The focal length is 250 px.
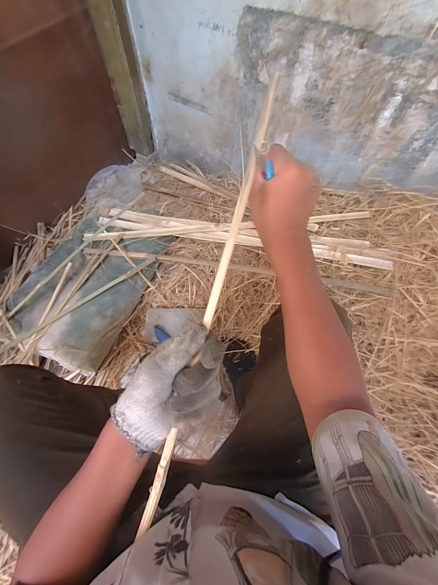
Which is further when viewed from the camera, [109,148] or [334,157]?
[109,148]

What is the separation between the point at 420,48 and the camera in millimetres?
522

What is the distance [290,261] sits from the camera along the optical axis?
31.9cm

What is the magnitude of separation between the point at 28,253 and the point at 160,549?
99.5cm

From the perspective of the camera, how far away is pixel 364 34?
54.8 centimetres

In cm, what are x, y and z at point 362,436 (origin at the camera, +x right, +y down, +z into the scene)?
(13.7, 13.7, 24.2)

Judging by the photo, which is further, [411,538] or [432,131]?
[432,131]

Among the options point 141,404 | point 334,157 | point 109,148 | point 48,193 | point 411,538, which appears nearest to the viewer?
point 411,538

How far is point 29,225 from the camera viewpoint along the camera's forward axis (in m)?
0.911

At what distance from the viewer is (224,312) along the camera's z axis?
822 mm

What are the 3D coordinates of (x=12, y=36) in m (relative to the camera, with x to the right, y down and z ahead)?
(-0.533, -0.660, 0.657)

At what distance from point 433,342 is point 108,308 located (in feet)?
2.903

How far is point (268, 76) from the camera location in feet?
2.310

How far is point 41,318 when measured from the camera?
2.367ft

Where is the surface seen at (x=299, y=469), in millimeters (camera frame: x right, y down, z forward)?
(109, 239, 344)

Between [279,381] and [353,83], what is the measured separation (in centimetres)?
72.3

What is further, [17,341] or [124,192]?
[124,192]

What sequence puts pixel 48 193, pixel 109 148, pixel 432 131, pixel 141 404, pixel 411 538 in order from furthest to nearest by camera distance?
pixel 109 148
pixel 48 193
pixel 432 131
pixel 141 404
pixel 411 538

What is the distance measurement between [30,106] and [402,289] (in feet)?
3.914

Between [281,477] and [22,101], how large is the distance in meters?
1.119

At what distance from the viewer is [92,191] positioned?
1037 millimetres

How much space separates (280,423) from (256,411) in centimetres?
4.0

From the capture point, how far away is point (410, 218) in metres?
0.694
